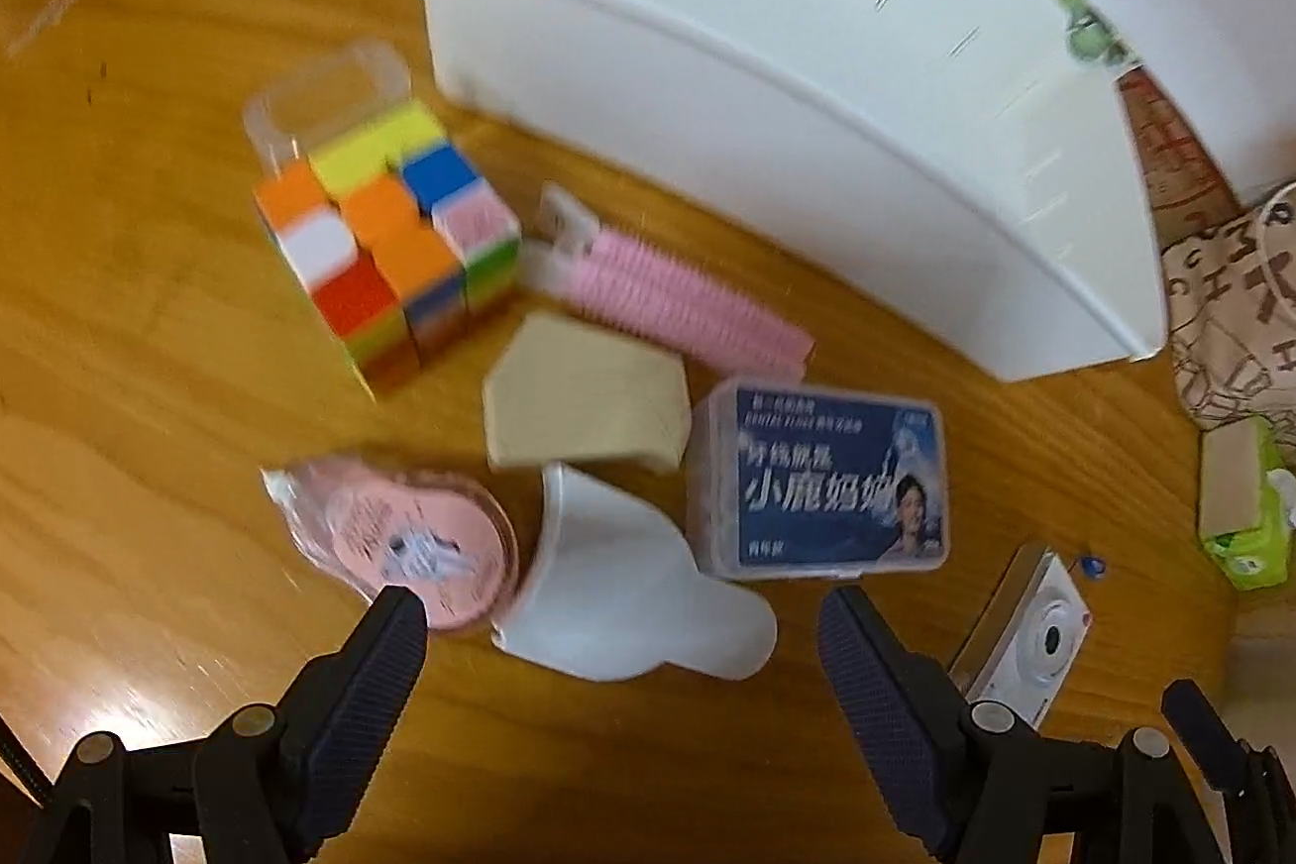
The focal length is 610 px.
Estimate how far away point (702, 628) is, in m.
0.17
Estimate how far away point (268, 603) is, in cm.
16.2
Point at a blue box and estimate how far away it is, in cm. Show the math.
Location: (799, 480)
Edges: (816, 388), (819, 575)
Size in the image = √((819 - 816)² + (575 - 388)²) = 187 px
Actual size ≈ 5.7 cm
Distance from the camera = focal length × actual size / size in the image = 610 × 5.7 / 187 = 18.6 cm
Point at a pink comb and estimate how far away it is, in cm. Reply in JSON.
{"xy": [594, 270], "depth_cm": 18.4}
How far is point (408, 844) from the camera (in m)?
0.16
